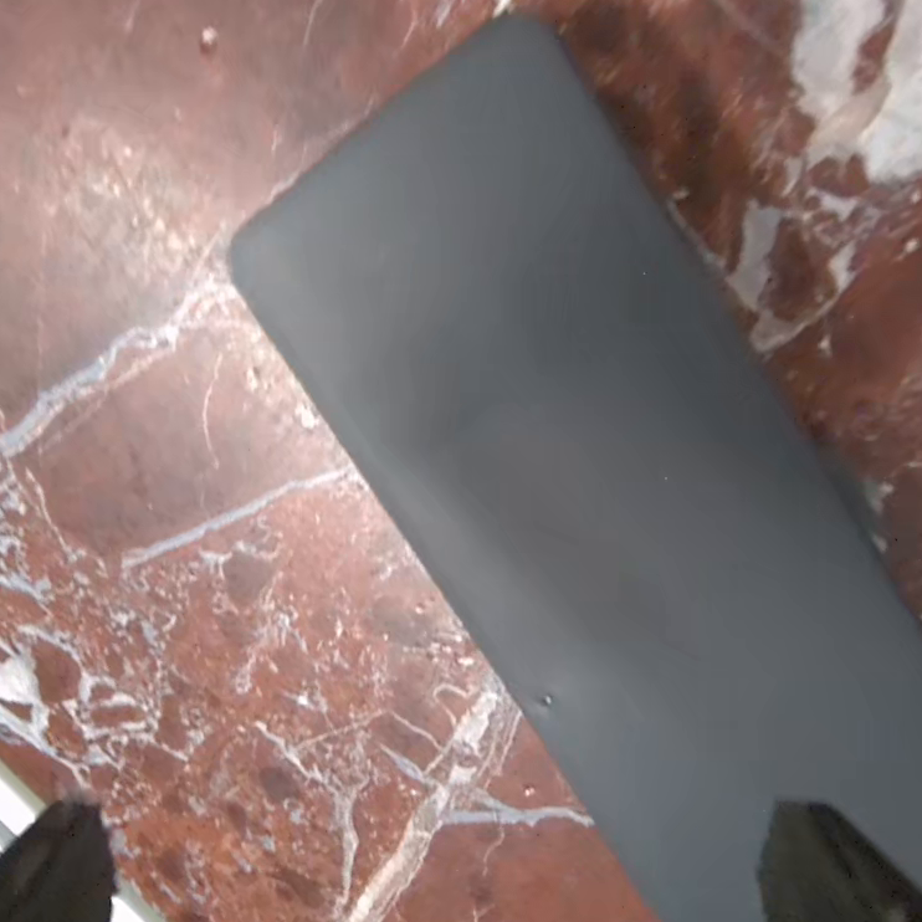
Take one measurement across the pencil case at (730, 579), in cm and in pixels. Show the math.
Physical span ≈ 6.7 cm
Edges: (527, 713), (850, 501)
Span in pixels = √((850 − 527)² + (713 − 501)²) = 386 px
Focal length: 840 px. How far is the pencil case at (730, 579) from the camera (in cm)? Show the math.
Depth = focal length × physical span / span in pixels = 840 × 6.7 / 386 = 14.6 cm
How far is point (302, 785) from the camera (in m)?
0.20
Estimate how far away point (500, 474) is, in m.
0.14
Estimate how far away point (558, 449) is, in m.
0.14
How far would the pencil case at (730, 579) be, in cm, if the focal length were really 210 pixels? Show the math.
Depth = focal length × physical span / span in pixels = 210 × 6.7 / 386 = 3.6 cm
